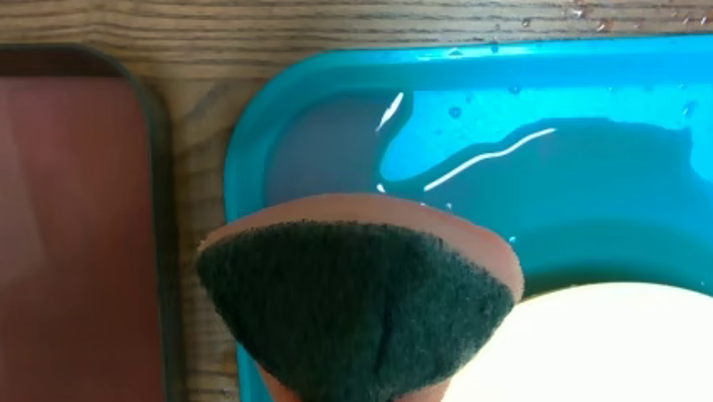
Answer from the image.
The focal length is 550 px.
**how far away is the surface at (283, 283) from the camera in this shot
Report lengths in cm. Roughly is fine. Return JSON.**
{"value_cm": 9}

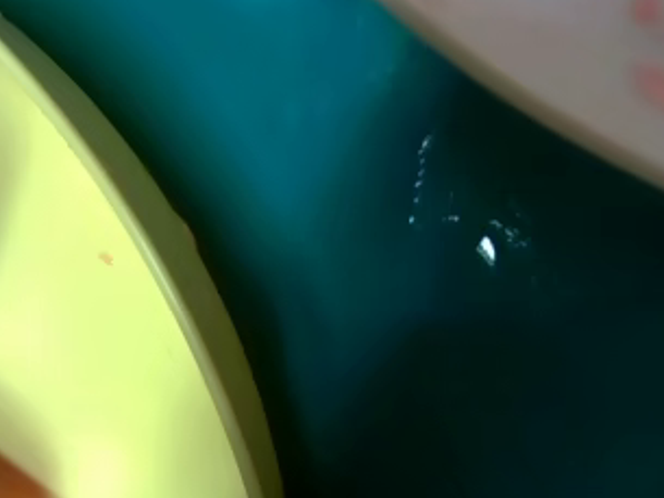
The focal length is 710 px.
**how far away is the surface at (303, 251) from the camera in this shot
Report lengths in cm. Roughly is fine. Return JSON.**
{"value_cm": 9}

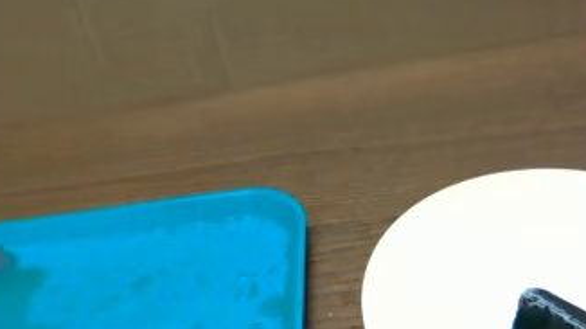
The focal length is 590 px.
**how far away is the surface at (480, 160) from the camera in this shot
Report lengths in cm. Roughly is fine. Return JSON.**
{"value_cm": 44}

